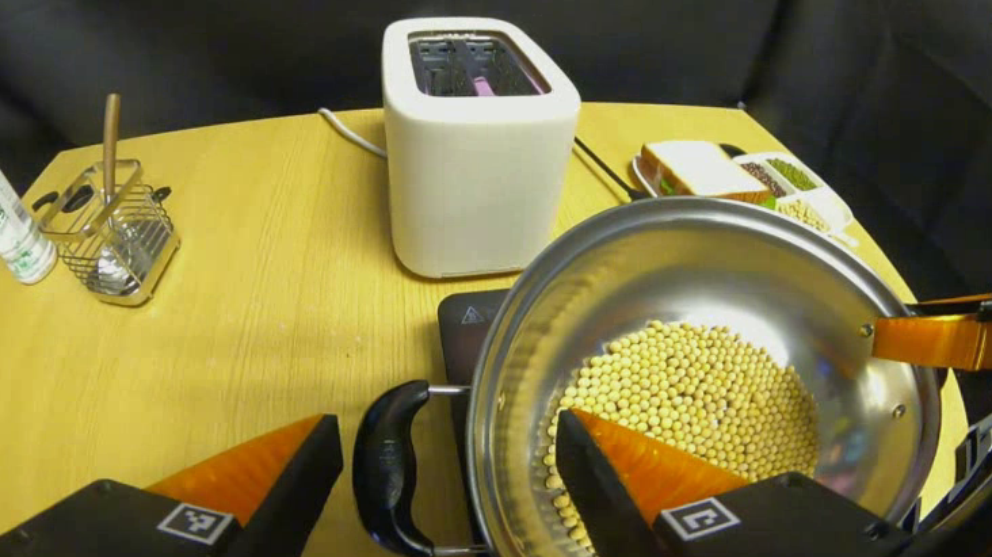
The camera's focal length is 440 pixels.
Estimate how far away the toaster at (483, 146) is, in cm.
26.9
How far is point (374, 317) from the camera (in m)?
0.320
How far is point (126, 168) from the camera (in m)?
0.304
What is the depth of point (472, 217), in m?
0.293
